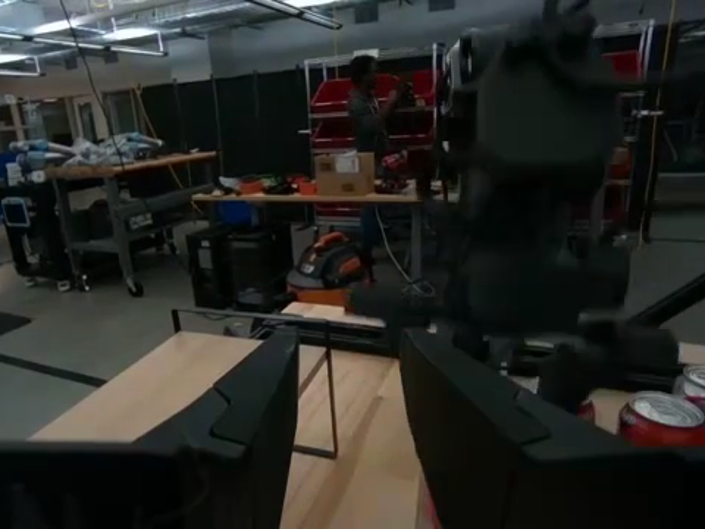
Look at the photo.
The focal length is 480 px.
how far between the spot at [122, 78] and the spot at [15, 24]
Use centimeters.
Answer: Close to 112.8 cm.
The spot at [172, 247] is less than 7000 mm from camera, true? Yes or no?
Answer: yes
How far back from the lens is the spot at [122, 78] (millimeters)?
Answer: It's about 4938 mm away.
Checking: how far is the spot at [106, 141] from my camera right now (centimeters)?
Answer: I'd say 343.3 cm.
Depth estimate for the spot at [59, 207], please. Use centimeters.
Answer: Looks like 344.0 cm.
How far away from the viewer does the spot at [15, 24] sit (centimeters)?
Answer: 455.4 cm from the camera.
